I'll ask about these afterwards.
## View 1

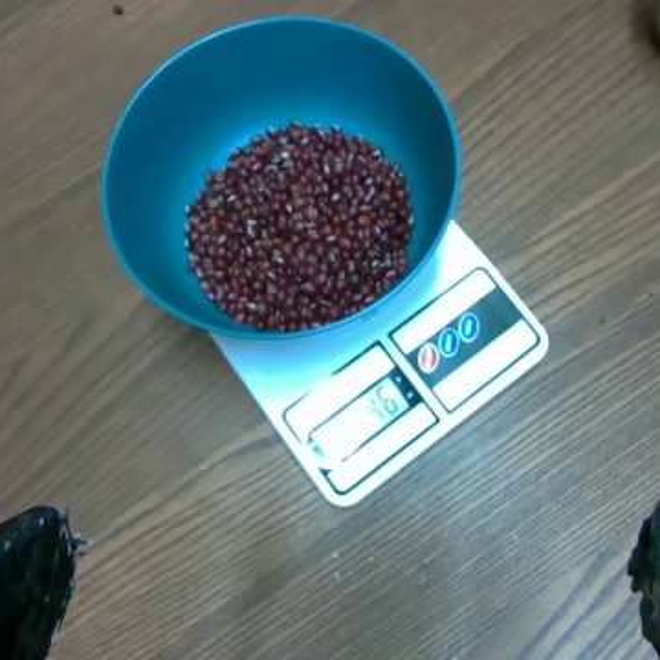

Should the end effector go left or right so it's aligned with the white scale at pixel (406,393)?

right

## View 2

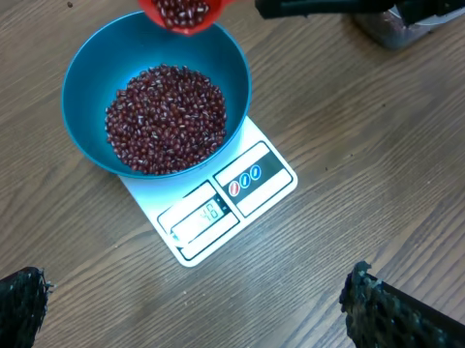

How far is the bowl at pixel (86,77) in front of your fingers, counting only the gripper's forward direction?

24.4 cm

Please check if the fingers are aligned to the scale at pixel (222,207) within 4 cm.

no

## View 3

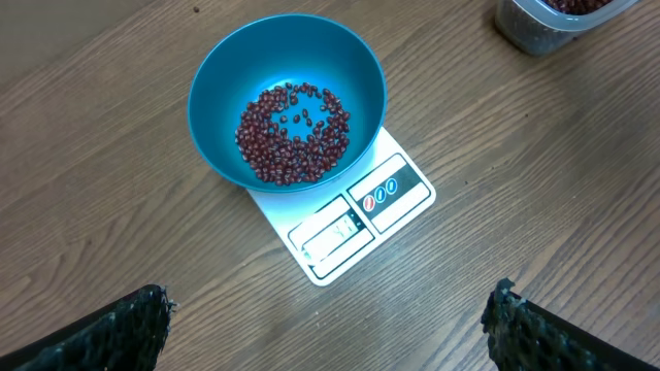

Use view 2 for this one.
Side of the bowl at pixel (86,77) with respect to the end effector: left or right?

left

